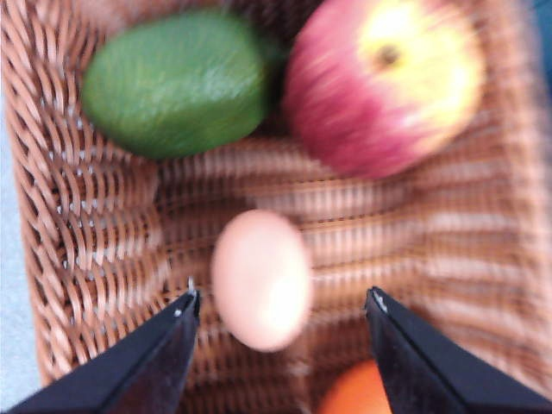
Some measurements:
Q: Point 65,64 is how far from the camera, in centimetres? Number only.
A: 15.9
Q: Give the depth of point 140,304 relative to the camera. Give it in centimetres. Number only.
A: 18.1
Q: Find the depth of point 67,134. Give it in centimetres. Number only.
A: 15.5
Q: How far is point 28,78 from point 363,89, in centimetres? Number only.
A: 12.1
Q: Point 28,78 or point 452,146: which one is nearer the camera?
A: point 28,78
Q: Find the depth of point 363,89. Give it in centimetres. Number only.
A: 13.1
